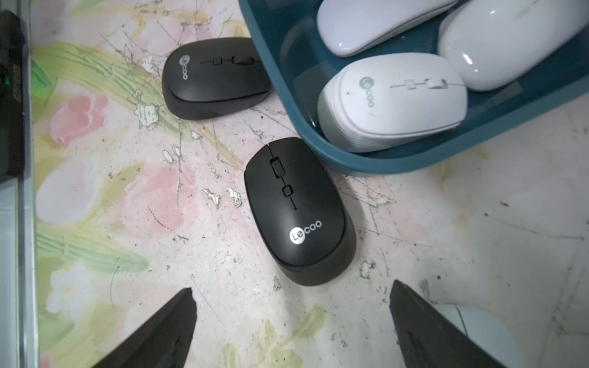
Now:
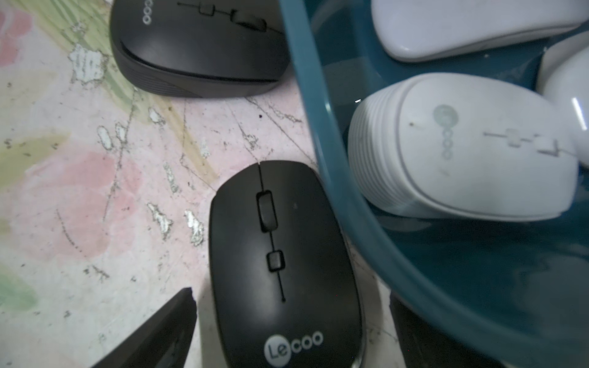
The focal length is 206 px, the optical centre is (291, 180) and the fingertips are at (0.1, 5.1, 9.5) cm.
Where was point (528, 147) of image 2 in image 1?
[422, 87]
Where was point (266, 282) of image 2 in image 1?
[283, 202]
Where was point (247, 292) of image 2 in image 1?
[274, 210]
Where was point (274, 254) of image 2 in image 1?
[286, 187]
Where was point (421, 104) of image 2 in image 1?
[352, 80]
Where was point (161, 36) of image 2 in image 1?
[193, 83]
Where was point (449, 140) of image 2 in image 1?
[371, 96]
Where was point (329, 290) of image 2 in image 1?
[321, 198]
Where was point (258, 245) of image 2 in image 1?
[275, 185]
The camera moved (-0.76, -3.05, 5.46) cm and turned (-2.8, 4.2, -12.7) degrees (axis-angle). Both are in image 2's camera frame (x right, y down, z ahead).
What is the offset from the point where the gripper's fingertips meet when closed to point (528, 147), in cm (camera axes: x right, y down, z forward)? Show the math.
Same point in image 1: (422, 87)
Lens distortion: small
Without the rotation = (422, 87) rotated by (2.8, -4.2, 12.7) degrees = (422, 108)
Shift in x = 422 - 528 = -106 px
Pixels from centre = 422 - 291 = 131 px
Depth = (focal length * move right - pixels from centre * move ahead) / shift = (206 * (-0.76) - 131 * 5.46) / (-106) = (-156.56 - 715.26) / (-106) = -871.82 / (-106) = 8.2 cm
Right of the camera = (x - centre x) * depth / focal length = (528 - 291) * 8.2 / 206 = 9.4 cm
Down from the camera = (y - centre y) * depth / focal length = (147 - 180) * 8.2 / 206 = -1.3 cm
From the fingertips = (right, down, depth) - fingertips = (9.4, -1.3, 8.2) - (0.1, 5.1, 9.5) = (9.3, -6.4, -1.3) cm
Between the fingers? no
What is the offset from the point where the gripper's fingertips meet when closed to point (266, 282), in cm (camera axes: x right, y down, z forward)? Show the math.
Same point in image 1: (283, 202)
Lens distortion: small
Without the rotation = (283, 202) rotated by (2.8, -4.2, 12.7) degrees = (264, 188)
Shift in y = 188 - 282 = -94 px
Pixels from centre = 188 - 180 = 8 px
Depth = (focal length * move down - pixels from centre * move ahead) / shift = (206 * (-3.05) - 8 * 5.46) / (-94) = (-628.3 - 43.68) / (-94) = -671.98 / (-94) = 7.1 cm
Right of the camera ~ -0.9 cm
Down from the camera ~ 3.3 cm
From the fingertips = (right, down, depth) - fingertips = (-0.9, 3.3, 7.1) - (0.1, 5.1, 9.5) = (-1.0, -1.8, -2.4) cm
Between the fingers? no
